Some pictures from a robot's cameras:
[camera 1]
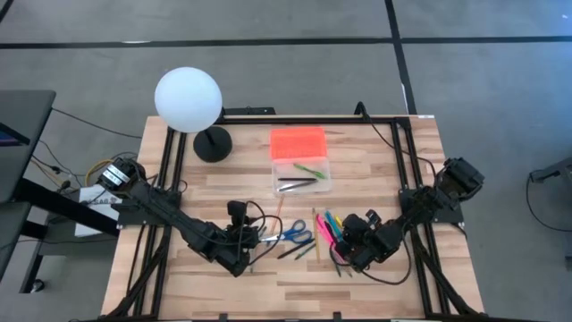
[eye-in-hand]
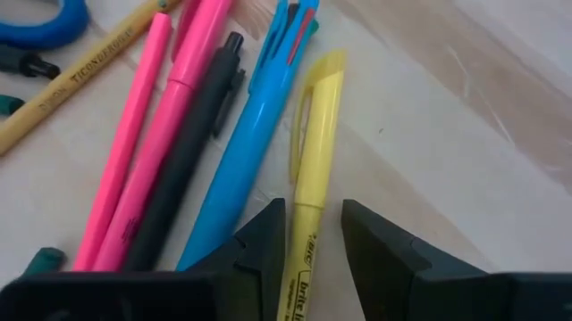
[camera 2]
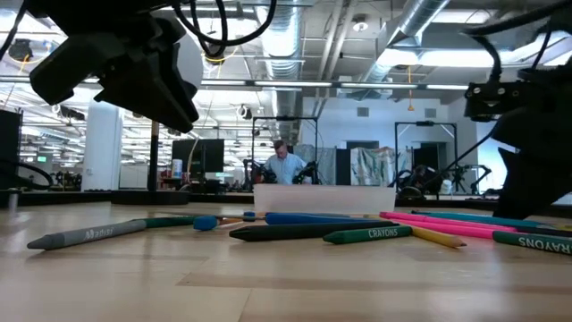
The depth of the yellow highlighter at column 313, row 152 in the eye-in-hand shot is 0.104m.
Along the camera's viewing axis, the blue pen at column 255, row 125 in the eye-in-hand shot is 0.100m out.
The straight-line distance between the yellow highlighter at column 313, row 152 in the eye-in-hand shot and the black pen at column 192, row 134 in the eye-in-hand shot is 0.043m.
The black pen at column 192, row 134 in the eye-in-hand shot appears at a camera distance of 0.102m.
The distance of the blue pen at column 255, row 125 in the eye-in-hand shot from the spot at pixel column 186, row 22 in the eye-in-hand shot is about 0.051m.
